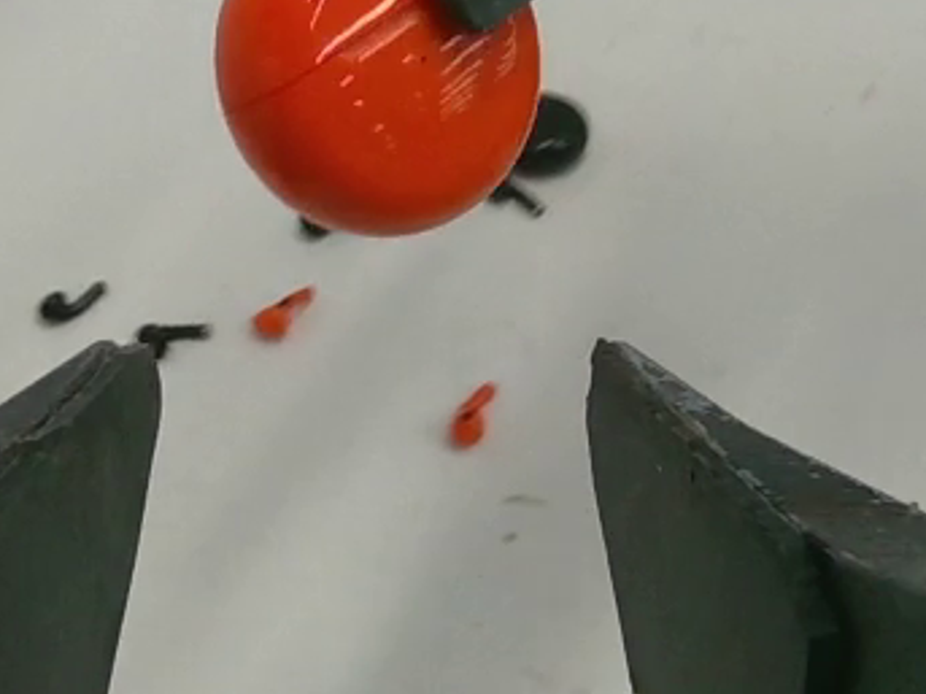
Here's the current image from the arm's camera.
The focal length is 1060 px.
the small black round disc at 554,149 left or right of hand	Right
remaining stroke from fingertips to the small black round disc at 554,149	28.0 centimeters
